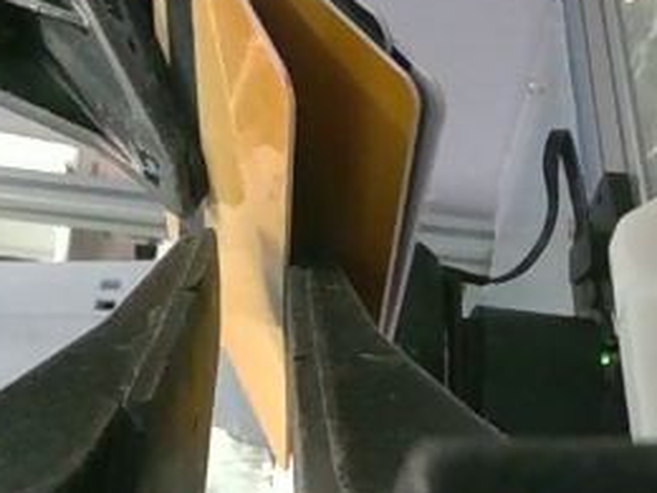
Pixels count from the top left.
Relative to the camera, is the surface at (567, 388) farther off than the surface at (150, 178)?
1: Yes
2: No
=> 1
Need to know the nearer one: the surface at (597, 489) or the surface at (466, 175).
1: the surface at (466, 175)
2: the surface at (597, 489)
=> 2
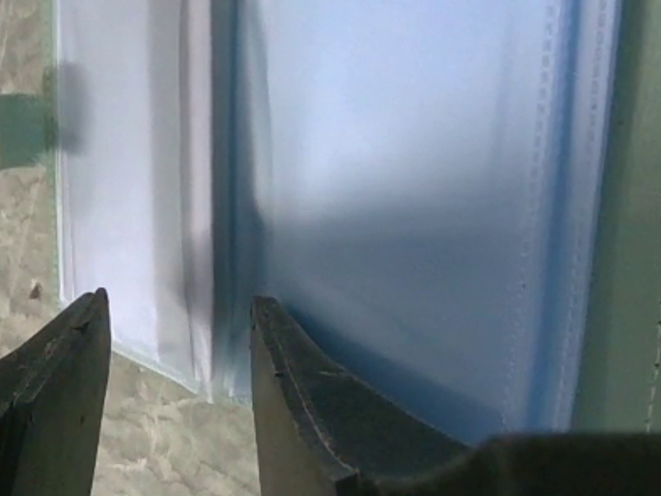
Relative to the camera, is the surface at (317, 495) farther off than the surface at (352, 32)?
1: No
2: Yes
=> 1
Need to know the nearer one: the surface at (618, 301) or the surface at (224, 221).
1: the surface at (618, 301)
2: the surface at (224, 221)
=> 1
